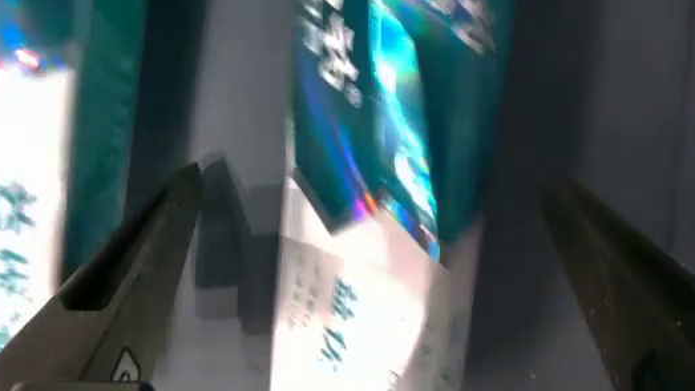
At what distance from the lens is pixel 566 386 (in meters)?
0.194

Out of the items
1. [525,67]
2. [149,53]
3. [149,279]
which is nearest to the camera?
[149,279]

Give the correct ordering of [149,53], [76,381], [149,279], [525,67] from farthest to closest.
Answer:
[525,67]
[149,53]
[149,279]
[76,381]

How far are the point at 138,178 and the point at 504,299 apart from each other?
0.146 metres

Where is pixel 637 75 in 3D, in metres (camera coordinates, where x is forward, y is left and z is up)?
(0.175, -0.117, 0.049)

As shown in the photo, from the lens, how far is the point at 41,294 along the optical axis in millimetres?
83

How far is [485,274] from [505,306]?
1.7cm

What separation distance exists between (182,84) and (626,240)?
0.125 meters

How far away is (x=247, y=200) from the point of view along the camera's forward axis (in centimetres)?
14.3

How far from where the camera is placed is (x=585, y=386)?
19.6 cm

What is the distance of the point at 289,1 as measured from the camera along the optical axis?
0.136 m

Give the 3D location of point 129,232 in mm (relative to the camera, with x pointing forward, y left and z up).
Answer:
(90, 46, -8)

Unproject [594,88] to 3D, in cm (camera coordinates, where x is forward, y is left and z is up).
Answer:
(17.3, -9.9, 4.3)

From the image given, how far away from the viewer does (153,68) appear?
131 mm

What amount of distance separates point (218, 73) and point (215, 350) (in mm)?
93

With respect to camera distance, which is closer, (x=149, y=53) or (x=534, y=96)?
(x=149, y=53)

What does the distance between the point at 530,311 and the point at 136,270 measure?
0.159 metres

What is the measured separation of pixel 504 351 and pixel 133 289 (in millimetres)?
155

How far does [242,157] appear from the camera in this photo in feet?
0.461

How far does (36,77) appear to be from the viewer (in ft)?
0.257

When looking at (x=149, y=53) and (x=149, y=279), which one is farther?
(x=149, y=53)

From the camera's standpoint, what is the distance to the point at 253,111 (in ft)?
0.456
